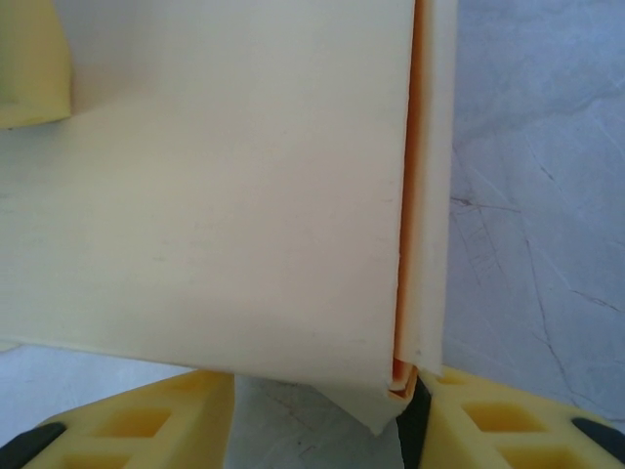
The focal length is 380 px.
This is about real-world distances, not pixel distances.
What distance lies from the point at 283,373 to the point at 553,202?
3.44 inches

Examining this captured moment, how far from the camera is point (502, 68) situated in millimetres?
114

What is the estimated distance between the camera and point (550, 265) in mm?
101

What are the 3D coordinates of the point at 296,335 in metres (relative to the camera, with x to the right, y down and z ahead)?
(-0.002, 0.017, 0.066)

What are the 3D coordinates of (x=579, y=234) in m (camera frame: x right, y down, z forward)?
(0.072, -0.001, 0.101)

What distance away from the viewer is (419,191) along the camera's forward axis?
72 millimetres

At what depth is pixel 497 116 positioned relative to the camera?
111 millimetres

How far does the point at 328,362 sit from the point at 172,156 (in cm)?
4.8

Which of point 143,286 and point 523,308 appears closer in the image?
point 143,286

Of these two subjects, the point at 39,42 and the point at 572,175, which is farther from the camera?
the point at 572,175

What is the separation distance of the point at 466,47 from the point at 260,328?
106mm

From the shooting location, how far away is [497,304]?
0.331ft

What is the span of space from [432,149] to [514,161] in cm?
4.9

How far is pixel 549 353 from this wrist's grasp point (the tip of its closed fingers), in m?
0.060

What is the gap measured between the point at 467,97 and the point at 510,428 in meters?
0.089

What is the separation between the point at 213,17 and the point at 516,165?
3.42 inches

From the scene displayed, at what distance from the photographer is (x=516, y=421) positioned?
65 millimetres

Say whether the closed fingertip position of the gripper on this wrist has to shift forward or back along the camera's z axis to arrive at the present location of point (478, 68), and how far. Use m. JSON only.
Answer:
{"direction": "forward", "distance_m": 0.022}

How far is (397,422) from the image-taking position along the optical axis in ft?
0.287

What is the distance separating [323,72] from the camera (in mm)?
73

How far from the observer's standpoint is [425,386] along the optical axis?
74 millimetres

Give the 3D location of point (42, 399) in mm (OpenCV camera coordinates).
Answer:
(-79, 49, 113)

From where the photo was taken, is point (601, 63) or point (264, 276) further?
point (601, 63)

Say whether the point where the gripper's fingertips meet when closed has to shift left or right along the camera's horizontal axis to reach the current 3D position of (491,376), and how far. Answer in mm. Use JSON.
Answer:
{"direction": "right", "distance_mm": 46}

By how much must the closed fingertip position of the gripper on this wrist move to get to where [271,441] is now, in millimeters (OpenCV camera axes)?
(-11, 20, 9)
